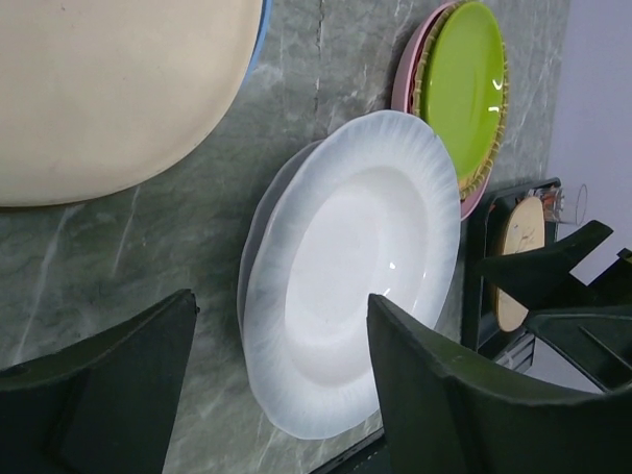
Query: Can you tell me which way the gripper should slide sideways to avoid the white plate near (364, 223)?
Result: Left.
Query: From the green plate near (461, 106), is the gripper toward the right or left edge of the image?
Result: Left.
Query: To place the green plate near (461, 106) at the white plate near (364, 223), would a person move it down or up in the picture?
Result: Down.
